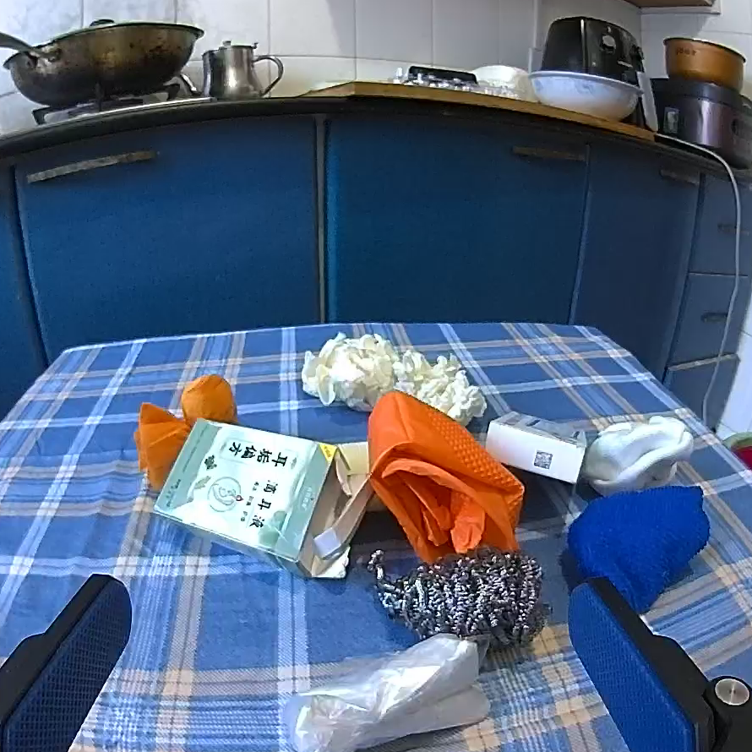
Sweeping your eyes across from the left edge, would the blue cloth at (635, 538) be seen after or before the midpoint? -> After.
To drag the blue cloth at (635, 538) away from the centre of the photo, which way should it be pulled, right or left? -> Right.
